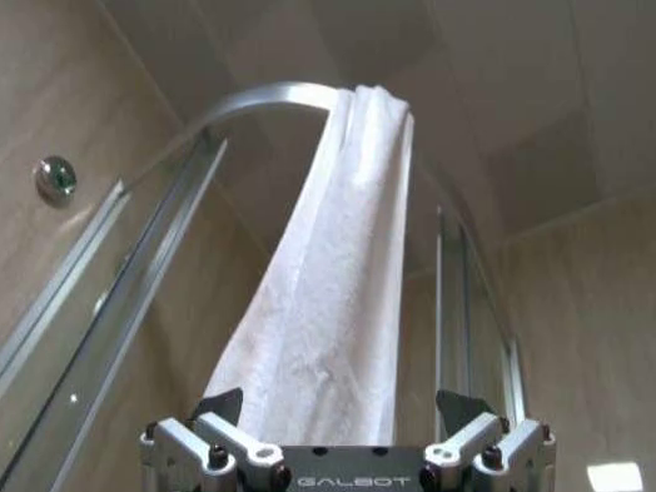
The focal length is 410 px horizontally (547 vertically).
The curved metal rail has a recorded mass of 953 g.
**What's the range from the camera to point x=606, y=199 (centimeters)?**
Approximately 121.0 cm.

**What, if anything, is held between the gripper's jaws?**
Nothing; the jaws are open

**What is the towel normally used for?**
Drying the body

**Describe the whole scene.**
The photo looks up at a shower enclosure with a curved metal rail and metal-framed glass panels. A pale towel hangs down from the rail in the middle. The walls are beige, and a gripper marked GALBOT is at the bottom edge.

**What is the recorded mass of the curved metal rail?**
The curved metal rail has a recorded mass of 953 g.

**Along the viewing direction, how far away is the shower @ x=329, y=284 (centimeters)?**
Approximately 48.6 cm.

